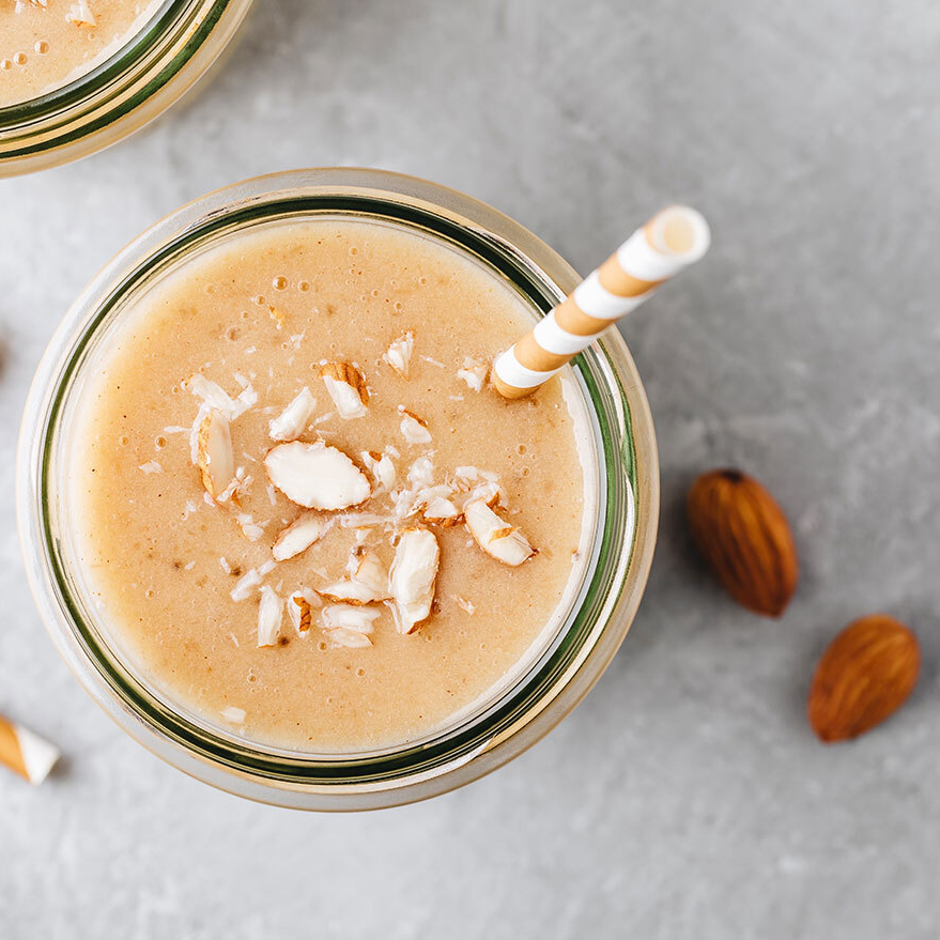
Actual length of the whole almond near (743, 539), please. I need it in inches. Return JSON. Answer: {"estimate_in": 1}
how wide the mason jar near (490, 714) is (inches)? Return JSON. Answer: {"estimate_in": 3}
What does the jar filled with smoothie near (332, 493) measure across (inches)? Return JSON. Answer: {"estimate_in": 3}
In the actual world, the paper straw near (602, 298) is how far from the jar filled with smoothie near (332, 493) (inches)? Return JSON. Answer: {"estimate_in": 2}
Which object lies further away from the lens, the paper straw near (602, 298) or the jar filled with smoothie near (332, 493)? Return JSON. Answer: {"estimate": "jar filled with smoothie"}
